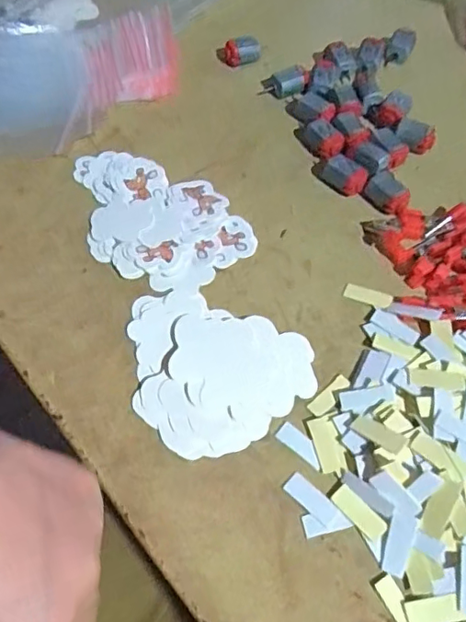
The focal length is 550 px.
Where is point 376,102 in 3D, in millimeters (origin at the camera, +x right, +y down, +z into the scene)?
(106, -155, 411)

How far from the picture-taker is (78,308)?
0.328 metres

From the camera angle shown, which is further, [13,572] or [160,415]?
[160,415]

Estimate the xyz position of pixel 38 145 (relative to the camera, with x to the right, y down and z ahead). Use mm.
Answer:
(-143, -121, 398)

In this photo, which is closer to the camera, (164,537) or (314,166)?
(164,537)

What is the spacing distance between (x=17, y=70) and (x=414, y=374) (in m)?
0.369

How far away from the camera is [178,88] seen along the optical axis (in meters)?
0.430

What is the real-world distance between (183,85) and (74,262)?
0.182 metres

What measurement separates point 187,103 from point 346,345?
0.236 m

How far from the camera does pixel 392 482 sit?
0.264 m

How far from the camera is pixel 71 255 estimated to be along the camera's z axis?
0.348 metres

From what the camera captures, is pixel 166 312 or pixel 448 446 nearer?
pixel 448 446

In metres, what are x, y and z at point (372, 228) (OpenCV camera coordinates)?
(0.090, -0.053, 0.356)

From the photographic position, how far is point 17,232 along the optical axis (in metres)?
0.363

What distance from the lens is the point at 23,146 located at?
400 millimetres

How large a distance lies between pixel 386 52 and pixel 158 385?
332 millimetres

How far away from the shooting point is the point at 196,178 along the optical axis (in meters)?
0.380

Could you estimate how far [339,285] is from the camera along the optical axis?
339 mm

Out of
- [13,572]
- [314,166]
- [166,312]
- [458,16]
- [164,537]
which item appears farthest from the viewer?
[458,16]

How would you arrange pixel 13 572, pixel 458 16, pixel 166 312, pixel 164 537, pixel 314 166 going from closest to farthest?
pixel 13 572 → pixel 164 537 → pixel 166 312 → pixel 314 166 → pixel 458 16

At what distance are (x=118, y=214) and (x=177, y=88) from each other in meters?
0.136

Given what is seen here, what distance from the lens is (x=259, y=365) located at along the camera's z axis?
0.995 ft

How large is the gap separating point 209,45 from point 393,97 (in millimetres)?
158
